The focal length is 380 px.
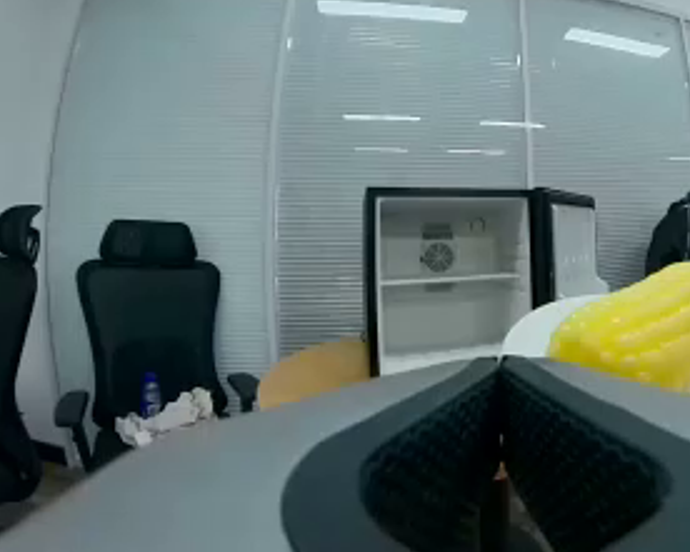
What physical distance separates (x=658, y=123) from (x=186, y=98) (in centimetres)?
225.0

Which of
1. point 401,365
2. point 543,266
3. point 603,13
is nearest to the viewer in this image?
point 543,266

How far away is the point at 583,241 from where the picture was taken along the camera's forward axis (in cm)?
94.9

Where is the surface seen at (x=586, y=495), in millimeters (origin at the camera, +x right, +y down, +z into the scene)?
(48, 54, 72)

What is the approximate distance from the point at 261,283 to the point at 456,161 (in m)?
0.908

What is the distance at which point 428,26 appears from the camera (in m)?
1.395

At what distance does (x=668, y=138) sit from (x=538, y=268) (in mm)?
1447

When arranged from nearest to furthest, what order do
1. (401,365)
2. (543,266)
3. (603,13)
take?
(543,266), (401,365), (603,13)

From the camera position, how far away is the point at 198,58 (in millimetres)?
1486

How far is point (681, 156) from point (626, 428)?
217.6cm

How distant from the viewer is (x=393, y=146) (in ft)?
4.785

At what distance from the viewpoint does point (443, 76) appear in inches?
55.63

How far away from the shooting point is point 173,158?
60.30 inches

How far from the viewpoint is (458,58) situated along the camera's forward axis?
55.11 inches

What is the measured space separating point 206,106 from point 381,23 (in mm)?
807

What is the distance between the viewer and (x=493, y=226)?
1025mm

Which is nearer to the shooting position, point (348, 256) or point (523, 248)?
point (523, 248)

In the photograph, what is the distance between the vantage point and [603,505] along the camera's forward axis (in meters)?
0.066

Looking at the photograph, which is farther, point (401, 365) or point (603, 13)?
point (603, 13)

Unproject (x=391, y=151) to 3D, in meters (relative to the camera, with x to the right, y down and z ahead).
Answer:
(0.165, -0.493, 1.463)

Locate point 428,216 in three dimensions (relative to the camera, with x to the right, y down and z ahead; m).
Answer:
(0.224, -0.162, 1.028)

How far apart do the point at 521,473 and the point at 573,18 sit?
6.775ft
